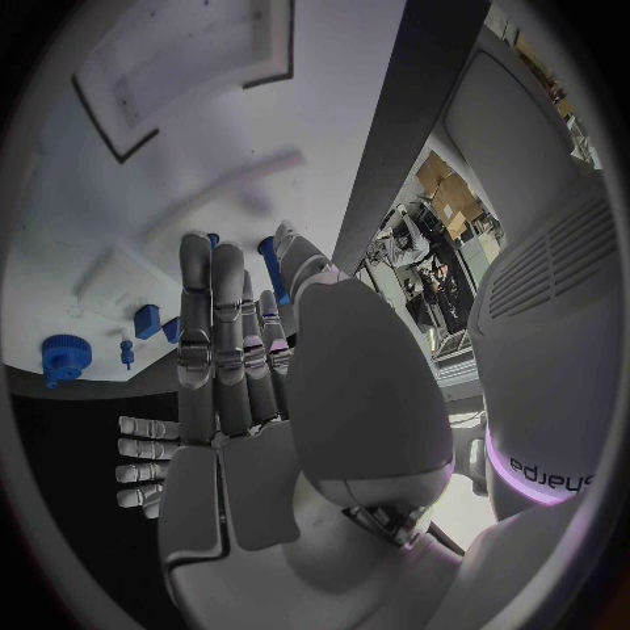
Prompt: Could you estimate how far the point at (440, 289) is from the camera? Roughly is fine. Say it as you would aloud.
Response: two thousand sixty-eight millimetres

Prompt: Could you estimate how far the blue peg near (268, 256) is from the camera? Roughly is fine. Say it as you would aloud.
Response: one hundred twenty-nine millimetres

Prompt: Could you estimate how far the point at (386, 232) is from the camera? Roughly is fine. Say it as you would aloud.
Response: two thousand one hundred eighty millimetres

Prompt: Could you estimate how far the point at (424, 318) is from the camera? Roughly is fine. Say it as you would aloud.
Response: two thousand four hundred four millimetres

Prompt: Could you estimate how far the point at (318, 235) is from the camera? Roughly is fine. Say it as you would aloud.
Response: one hundred seventy-seven millimetres

